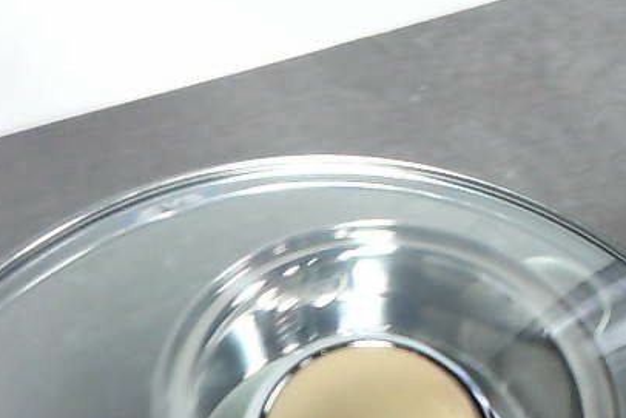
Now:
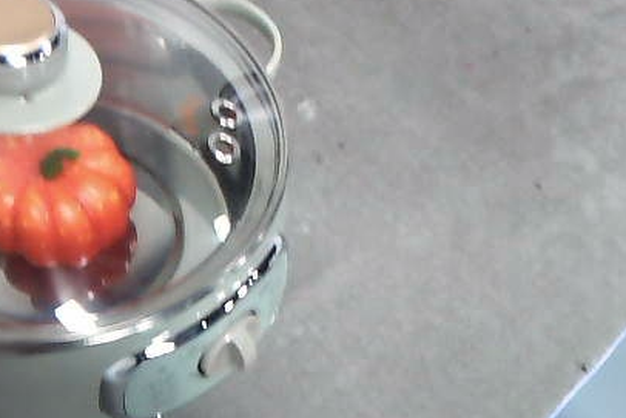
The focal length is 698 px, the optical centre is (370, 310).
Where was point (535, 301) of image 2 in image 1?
out of view
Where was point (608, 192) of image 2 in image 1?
out of view
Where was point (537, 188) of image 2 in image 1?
out of view
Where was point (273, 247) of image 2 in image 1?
out of view
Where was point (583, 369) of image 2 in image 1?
out of view
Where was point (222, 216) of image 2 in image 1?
out of view
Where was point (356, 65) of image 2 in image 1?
out of view
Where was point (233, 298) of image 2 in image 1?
out of view
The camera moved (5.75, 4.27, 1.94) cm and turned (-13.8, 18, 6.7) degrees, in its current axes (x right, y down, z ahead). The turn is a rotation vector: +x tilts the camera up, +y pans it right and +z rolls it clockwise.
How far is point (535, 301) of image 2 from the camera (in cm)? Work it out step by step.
Same point in image 1: out of view, so can't triangulate
Depth ≈ 51.5 cm
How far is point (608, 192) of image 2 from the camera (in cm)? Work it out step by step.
Same point in image 1: out of view, so can't triangulate
Depth ≈ 58.4 cm
